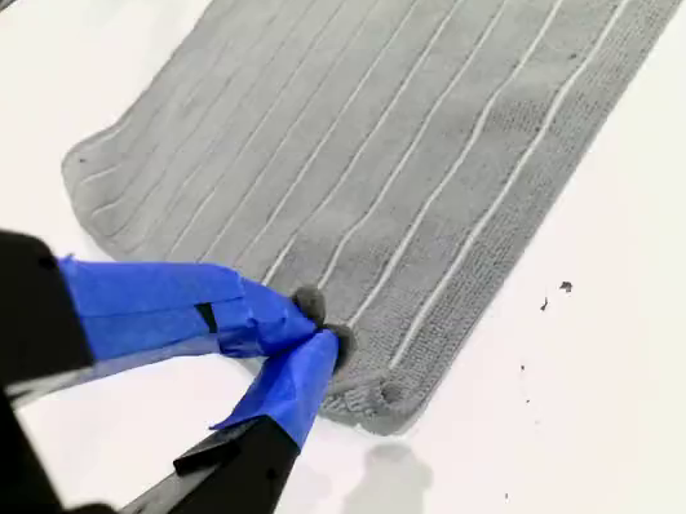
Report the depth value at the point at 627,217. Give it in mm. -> 167 millimetres.
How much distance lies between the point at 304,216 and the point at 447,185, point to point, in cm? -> 6.5 centimetres.
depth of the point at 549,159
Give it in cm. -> 19.0 centimetres.
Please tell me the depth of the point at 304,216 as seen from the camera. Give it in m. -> 0.245 metres.
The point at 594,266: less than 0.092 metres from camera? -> No.
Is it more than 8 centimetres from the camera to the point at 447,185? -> Yes.
